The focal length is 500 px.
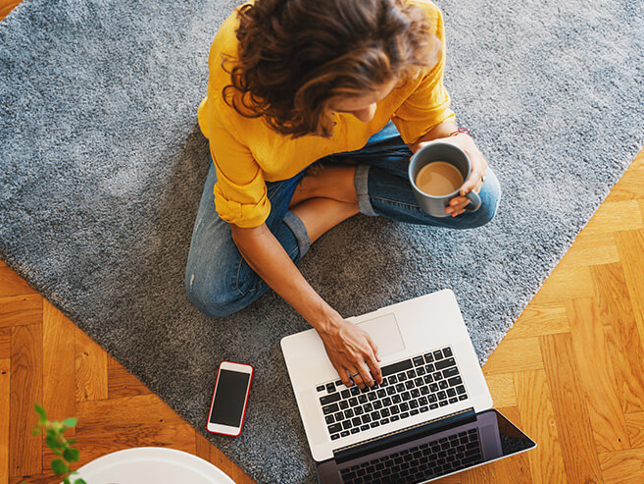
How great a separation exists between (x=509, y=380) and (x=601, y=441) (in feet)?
0.78

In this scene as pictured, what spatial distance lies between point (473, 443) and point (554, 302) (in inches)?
15.3

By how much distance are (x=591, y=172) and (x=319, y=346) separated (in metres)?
0.79

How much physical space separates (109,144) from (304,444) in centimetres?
88

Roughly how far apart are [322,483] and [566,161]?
949mm

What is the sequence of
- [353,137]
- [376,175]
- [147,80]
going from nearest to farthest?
1. [353,137]
2. [376,175]
3. [147,80]

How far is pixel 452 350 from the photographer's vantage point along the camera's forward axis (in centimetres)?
108

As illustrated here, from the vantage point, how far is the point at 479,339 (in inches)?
46.0

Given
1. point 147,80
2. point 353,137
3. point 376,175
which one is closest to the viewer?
point 353,137

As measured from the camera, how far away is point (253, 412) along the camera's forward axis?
3.77 feet

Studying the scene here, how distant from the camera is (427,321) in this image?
1107mm

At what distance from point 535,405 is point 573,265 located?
344 millimetres

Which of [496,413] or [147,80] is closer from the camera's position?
[496,413]

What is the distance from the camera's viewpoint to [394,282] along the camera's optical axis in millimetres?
1204

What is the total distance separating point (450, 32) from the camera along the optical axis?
131 centimetres

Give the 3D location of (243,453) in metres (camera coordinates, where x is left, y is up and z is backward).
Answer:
(0.18, -0.47, -1.13)

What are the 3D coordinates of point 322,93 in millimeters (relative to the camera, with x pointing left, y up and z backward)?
(0, 176, -599)

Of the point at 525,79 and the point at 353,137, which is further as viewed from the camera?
the point at 525,79

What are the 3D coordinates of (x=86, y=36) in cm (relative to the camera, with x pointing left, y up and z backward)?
(62, 54, -133)

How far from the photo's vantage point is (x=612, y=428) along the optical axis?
1.13 m

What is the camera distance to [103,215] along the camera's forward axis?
1251mm

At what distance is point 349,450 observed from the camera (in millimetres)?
1065
